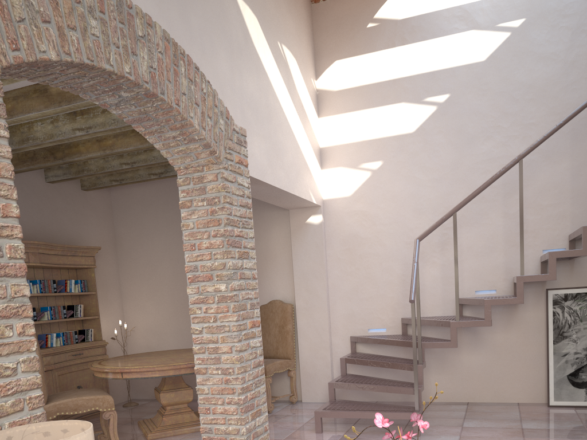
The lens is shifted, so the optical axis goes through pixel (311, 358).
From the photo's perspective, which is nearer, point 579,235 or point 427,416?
point 579,235

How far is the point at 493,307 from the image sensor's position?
5.41m

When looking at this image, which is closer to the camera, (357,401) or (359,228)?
(357,401)

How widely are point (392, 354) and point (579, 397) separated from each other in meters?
1.92

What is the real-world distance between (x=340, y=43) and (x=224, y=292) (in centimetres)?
349

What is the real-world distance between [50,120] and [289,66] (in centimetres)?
222

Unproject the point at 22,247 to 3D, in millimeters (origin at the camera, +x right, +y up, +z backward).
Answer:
(-1178, 453, -2122)

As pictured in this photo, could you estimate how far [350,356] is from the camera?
18.5 ft

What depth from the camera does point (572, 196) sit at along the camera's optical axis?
5030 millimetres

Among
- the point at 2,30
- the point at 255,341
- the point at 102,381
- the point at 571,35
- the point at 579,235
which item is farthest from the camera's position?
the point at 102,381

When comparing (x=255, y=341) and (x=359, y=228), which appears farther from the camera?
(x=359, y=228)

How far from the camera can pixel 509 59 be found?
5.05 meters

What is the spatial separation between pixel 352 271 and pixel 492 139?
193 cm

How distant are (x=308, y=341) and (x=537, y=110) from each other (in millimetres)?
3298

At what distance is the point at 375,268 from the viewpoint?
227 inches

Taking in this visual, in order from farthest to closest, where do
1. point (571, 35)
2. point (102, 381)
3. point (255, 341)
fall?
1. point (102, 381)
2. point (571, 35)
3. point (255, 341)

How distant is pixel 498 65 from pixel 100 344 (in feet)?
17.0

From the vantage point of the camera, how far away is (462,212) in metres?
5.39

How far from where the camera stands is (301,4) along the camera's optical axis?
17.4ft

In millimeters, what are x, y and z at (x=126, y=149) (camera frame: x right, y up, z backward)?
(-1701, 1931, -4799)

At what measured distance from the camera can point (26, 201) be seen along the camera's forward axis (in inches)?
220

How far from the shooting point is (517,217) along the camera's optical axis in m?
5.22

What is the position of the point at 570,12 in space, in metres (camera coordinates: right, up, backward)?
(2.41, 3.21, -4.83)
